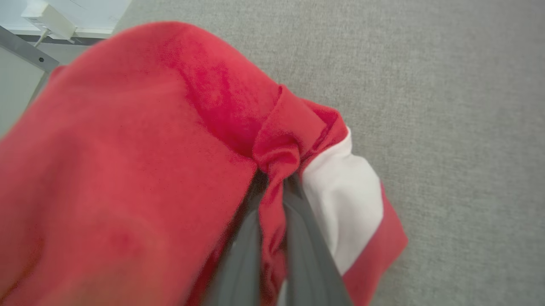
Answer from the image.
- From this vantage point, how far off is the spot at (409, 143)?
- 10.7 cm.
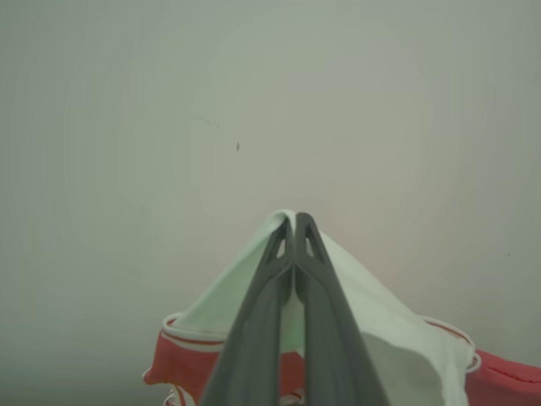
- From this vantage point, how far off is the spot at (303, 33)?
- 33.1 cm.
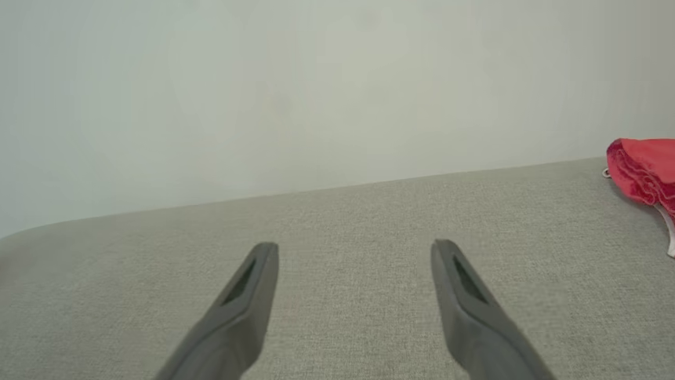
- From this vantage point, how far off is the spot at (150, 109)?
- 68.0 cm.
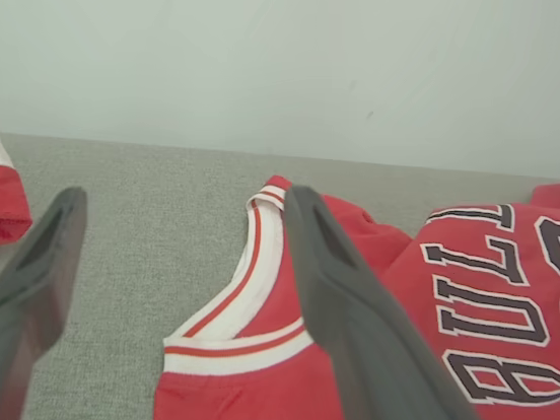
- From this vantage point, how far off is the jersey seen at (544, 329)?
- 27.9 cm.
